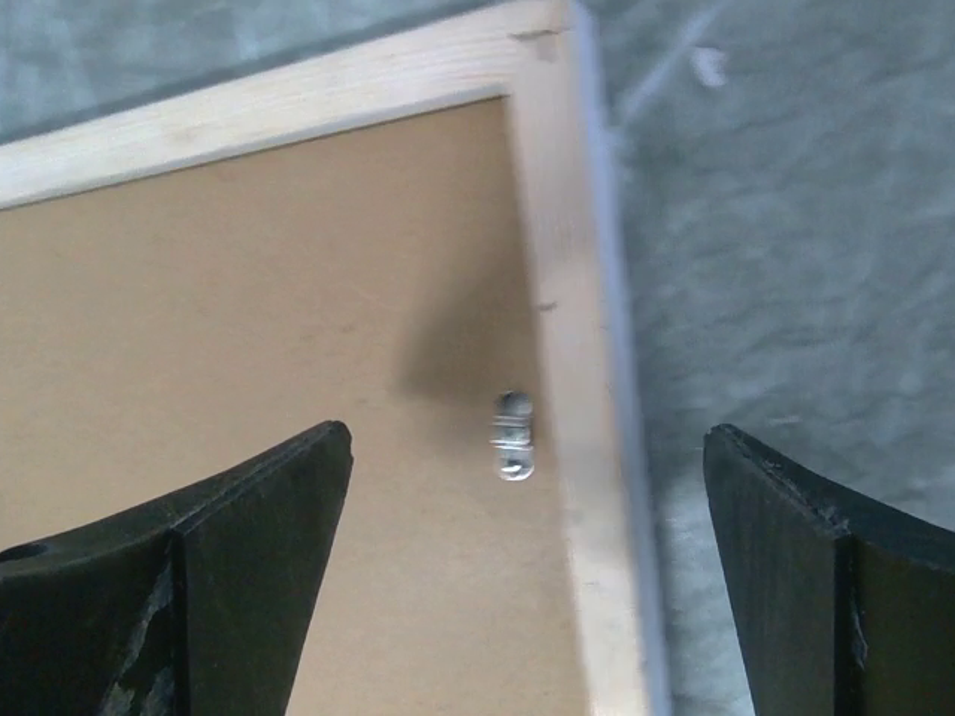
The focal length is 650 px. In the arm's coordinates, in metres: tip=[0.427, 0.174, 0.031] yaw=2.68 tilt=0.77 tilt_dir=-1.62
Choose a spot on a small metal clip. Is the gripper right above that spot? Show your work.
Small metal clip: at (511, 421)
Where the gripper would land: (556, 415)
Error right in the picture ≈ -0.013 m
Error up in the picture ≈ -0.002 m
Picture right, in the arm's axes = (cos(yaw), sin(yaw)) = (cos(2.68), sin(2.68)) = (-0.895, 0.445)
Picture up, in the arm's axes = (-sin(yaw), cos(yaw)) = (-0.445, -0.895)
Move = error right · picture right + error up · picture up = -0.013 · (-0.895, 0.445) + (-0.002) · (-0.445, -0.895) = (0.013, -0.004) m
New position = tip + move = (0.427, 0.174) + (0.013, -0.004) = (0.440, 0.170) m
Length of the move = √(0.013² + (-0.004)²) = 0.014 m
Lined up (within 0.02 m)? 0.014 < 0.02, so yes
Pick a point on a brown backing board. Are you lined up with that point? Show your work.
Brown backing board: at (194, 309)
Where the gripper would land: (556, 415)
Error right in the picture ≈ -0.117 m
Error up in the picture ≈ 0.024 m
Picture right, in the arm's axes = (cos(yaw), sin(yaw)) = (cos(2.68), sin(2.68)) = (-0.895, 0.445)
Picture up, in the arm's axes = (-sin(yaw), cos(yaw)) = (-0.445, -0.895)
Move = error right · picture right + error up · picture up = -0.117 · (-0.895, 0.445) + 0.024 · (-0.445, -0.895) = (0.094, -0.074) m
New position = tip + move = (0.427, 0.174) + (0.094, -0.074) = (0.521, 0.100) m
Length of the move = √(0.094² + (-0.074)²) = 0.120 m
Lined up (within 0.02 m)? 0.120 ≥ 0.02, so no
